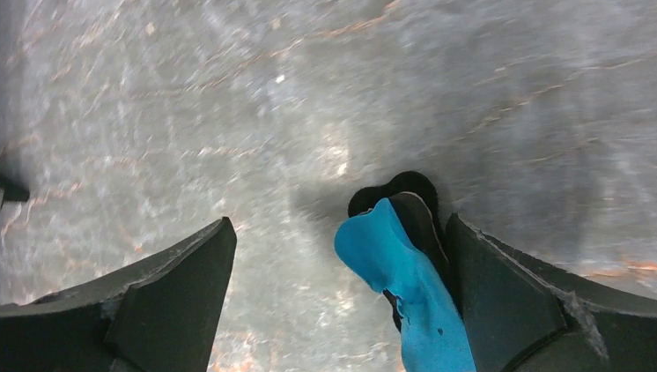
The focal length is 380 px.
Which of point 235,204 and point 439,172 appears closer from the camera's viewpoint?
point 439,172

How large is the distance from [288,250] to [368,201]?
0.048 metres

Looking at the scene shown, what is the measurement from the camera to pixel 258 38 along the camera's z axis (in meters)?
0.173

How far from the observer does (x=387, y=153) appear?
0.158 metres

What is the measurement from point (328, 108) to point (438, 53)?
0.050 meters

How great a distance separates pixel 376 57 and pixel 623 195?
0.341 feet

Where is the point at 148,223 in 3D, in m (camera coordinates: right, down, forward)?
(-0.100, 0.021, 0.216)

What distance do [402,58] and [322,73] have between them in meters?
0.035

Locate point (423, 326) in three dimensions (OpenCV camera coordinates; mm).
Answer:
(33, 49, 132)

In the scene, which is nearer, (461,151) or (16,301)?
(461,151)

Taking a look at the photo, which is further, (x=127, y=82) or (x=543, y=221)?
(x=127, y=82)

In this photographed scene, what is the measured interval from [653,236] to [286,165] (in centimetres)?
14.4

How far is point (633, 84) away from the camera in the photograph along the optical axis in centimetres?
12.2

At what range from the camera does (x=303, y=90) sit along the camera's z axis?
16.8 cm

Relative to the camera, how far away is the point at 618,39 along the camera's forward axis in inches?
4.81

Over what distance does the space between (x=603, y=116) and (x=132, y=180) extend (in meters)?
0.224

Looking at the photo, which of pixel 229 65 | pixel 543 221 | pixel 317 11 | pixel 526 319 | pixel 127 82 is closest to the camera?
pixel 526 319

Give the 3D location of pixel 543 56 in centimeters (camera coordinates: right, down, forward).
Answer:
(7.7, -4.6, 13.1)

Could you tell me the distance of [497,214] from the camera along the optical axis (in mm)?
145

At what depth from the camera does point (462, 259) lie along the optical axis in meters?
0.127

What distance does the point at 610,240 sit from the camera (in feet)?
0.431

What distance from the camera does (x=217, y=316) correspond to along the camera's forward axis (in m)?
0.131

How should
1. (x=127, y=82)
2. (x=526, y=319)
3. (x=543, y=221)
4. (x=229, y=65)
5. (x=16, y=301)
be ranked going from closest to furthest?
1. (x=526, y=319)
2. (x=543, y=221)
3. (x=229, y=65)
4. (x=127, y=82)
5. (x=16, y=301)
